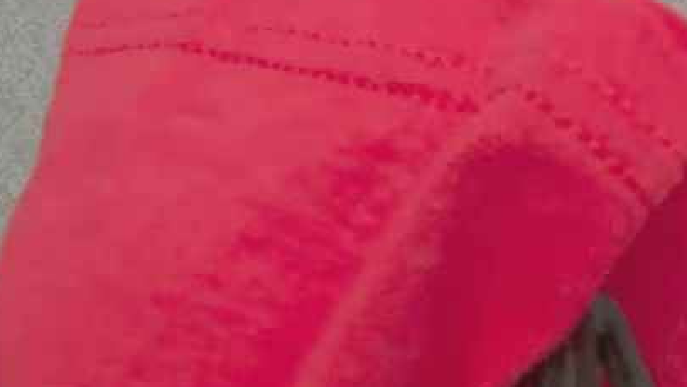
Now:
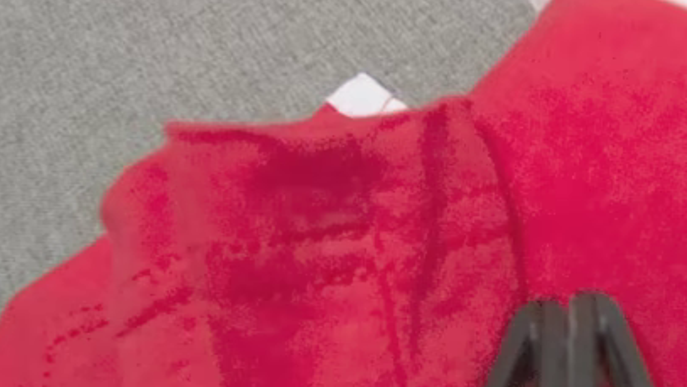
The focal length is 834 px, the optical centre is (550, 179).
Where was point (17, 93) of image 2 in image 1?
out of view
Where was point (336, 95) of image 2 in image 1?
hidden
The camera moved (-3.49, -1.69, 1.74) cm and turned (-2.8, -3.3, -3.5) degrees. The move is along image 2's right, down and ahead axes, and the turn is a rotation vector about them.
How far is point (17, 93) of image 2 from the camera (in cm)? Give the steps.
In image 1: out of view, so can't triangulate
Depth: about 19.1 cm
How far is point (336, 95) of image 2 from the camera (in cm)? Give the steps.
In image 1: hidden, so can't triangulate
Depth: about 17.0 cm
